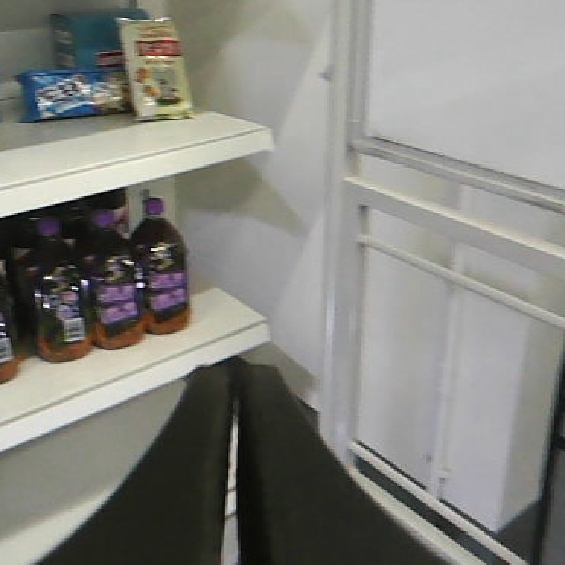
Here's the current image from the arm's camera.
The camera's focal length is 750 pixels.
How distant is the blue packet at (x=52, y=93) from the snack bag at (x=151, y=43)? I need it in centimetres. Return JSON.

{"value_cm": 16.4}

Estimate the snack bag at (x=151, y=43)'s real width, not how big it looks in the image. I need it in centimetres. Return JSON.

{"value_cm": 8.3}

What's the camera depth reading for the blue packet at (x=52, y=93)? I need it in centimetres. Return JSON.

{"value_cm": 111.3}

Give your best guess for how wide the blue packet at (x=52, y=93) is. I need it in centimetres. Return JSON.

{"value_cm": 6.9}

From end to end, how long is the blue packet at (x=52, y=93)? I need it in centimetres. Return JSON.

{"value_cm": 15.6}

